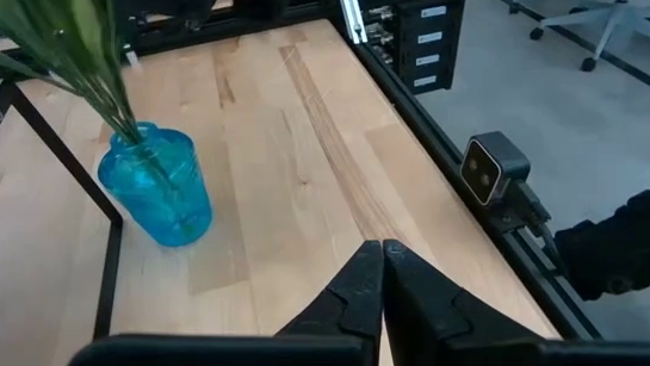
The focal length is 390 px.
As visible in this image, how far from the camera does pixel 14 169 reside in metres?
0.426

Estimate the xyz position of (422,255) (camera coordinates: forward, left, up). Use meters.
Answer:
(0.304, -0.078, -0.058)

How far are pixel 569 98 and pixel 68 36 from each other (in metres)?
2.135

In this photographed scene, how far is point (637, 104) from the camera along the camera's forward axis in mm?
1768

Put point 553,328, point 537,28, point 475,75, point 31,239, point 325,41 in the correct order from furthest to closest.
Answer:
1. point 537,28
2. point 475,75
3. point 325,41
4. point 31,239
5. point 553,328

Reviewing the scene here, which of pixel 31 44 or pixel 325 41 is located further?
pixel 325 41

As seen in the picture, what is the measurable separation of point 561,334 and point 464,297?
24.4 cm

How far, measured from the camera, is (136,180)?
276mm

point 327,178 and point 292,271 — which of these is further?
point 327,178

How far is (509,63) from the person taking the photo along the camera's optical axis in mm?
2113

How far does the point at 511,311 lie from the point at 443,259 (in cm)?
6.0

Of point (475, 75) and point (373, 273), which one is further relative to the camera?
point (475, 75)

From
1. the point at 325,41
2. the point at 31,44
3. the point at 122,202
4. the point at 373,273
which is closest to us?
the point at 373,273

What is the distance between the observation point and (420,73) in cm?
74.4

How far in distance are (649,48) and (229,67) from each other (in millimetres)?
2571

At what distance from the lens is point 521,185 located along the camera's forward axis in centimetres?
28.2

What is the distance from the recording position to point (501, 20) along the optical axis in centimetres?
250.1

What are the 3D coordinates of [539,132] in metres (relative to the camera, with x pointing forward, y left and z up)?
(1.679, -0.949, 0.221)

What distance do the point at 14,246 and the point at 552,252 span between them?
0.449 m

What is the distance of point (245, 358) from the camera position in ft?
0.116

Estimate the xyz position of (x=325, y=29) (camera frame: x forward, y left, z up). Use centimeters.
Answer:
(61.5, 0.0, 24.3)

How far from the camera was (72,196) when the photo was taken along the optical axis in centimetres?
38.8

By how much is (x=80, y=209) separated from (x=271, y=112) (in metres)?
0.221
